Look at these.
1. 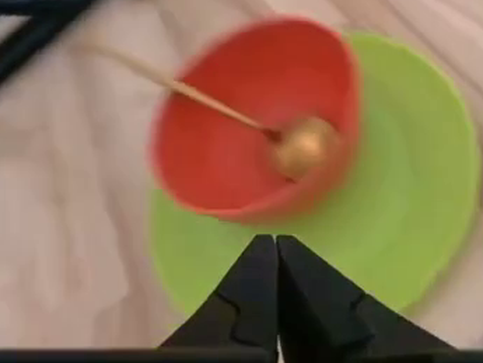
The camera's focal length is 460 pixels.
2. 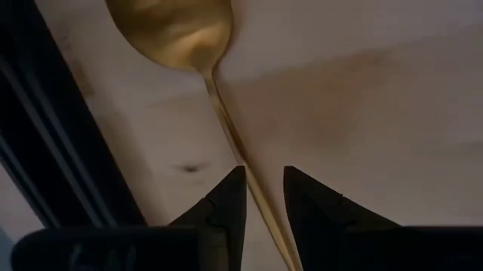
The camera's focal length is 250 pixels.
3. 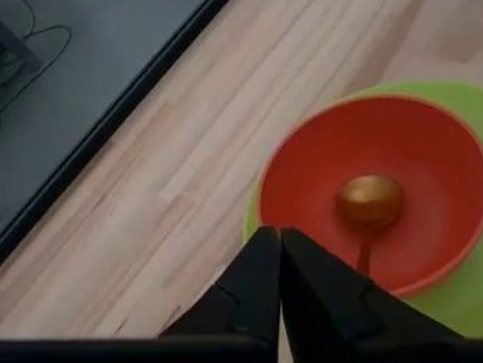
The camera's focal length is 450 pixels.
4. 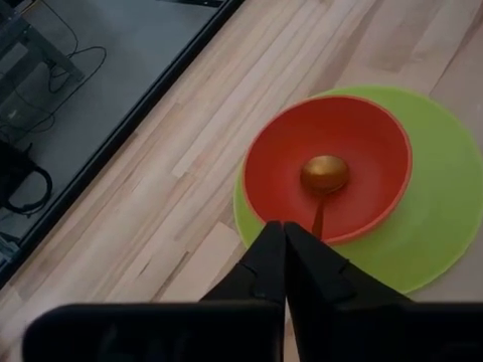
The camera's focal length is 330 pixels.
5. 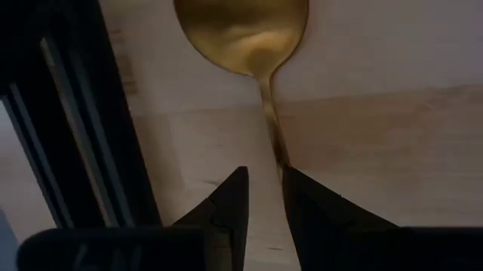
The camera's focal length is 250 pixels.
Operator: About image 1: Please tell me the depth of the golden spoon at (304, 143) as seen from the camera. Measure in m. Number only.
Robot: 0.315
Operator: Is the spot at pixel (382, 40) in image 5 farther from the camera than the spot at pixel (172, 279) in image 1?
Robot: No
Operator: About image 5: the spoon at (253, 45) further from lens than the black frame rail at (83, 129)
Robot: No
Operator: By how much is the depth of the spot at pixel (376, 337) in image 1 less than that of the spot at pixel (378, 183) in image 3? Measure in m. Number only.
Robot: 0.286
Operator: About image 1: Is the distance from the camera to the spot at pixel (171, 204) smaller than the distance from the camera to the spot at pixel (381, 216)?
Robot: No
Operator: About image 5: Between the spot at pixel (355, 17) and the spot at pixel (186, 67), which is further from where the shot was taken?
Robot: spot at pixel (186, 67)
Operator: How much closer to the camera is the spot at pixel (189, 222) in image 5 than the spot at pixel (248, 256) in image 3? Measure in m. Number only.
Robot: 0.027
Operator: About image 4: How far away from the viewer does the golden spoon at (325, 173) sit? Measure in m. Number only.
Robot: 0.337
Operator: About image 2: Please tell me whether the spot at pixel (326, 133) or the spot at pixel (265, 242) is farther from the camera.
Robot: spot at pixel (265, 242)
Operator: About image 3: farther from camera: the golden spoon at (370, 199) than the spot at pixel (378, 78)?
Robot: No
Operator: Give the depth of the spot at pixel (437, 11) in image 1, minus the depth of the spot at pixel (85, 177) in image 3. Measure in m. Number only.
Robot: -0.198
